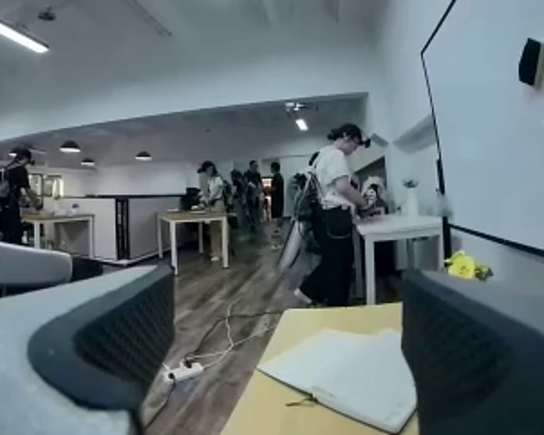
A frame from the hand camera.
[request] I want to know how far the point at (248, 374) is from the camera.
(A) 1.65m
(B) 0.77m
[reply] A
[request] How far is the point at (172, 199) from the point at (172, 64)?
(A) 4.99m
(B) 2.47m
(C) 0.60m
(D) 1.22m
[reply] B
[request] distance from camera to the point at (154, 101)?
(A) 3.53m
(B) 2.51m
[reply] A
